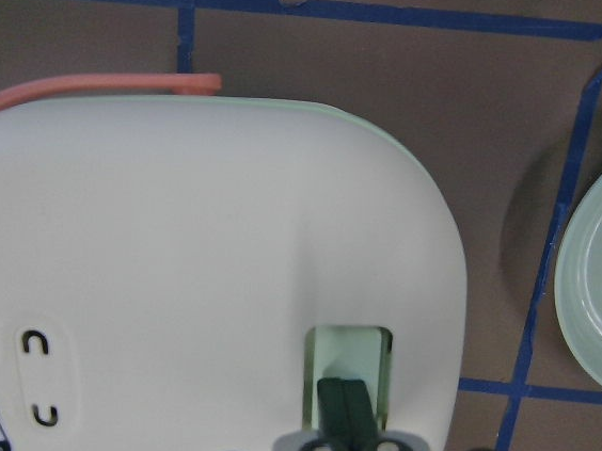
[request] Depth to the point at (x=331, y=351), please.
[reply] 143 mm
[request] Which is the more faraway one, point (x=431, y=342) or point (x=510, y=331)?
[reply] point (x=510, y=331)
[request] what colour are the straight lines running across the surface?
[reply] dark blue
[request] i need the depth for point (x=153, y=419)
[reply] 153 mm
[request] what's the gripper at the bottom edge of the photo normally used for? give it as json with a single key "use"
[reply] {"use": "grabbing and holding things"}
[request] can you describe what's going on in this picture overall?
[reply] a big smooth object with a rounded corner takes up most of the view, with a rectangular recess near the bottom and a couple of curved marks on its left side. it sits on a flat surface with straight lines across it, and part of something round shows at the right edge. the tip of a gripper pokes in from the bottom.
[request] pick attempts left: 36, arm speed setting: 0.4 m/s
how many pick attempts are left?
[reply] there are 36 pick attempts left.
